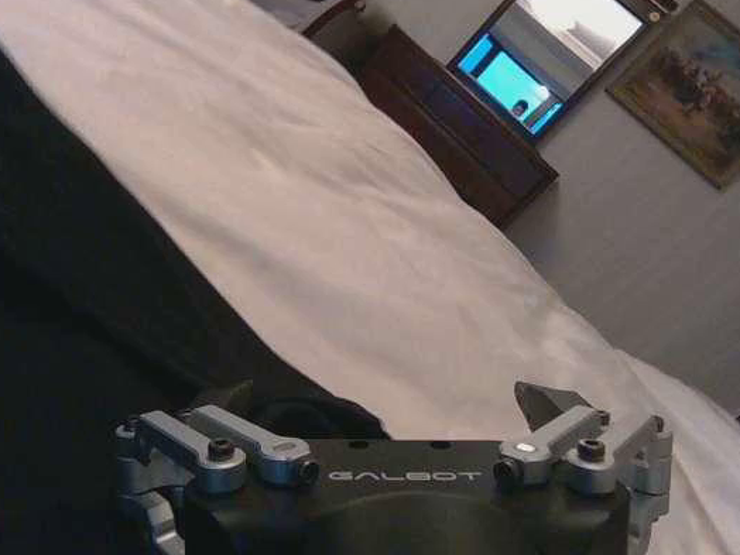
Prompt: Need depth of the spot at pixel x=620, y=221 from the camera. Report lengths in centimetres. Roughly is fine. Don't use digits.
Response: Three hundred three centimetres.

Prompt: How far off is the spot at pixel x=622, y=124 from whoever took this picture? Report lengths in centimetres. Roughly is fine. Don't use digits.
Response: Two hundred ninety-seven centimetres.

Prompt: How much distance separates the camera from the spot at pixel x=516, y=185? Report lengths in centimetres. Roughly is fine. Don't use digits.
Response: Two hundred seventy-one centimetres.

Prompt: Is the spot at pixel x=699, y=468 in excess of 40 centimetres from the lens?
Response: Yes.

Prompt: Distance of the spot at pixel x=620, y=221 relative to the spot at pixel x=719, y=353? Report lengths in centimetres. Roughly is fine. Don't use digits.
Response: Eighty-seven centimetres.

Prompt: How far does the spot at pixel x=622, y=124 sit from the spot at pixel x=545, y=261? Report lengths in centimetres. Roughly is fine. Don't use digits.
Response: Eighty-four centimetres.

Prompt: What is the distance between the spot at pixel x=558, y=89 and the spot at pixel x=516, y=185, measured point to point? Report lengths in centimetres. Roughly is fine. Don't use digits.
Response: Seventy-four centimetres.

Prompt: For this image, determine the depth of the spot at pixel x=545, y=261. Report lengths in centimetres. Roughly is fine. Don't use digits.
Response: Three hundred eighteen centimetres.

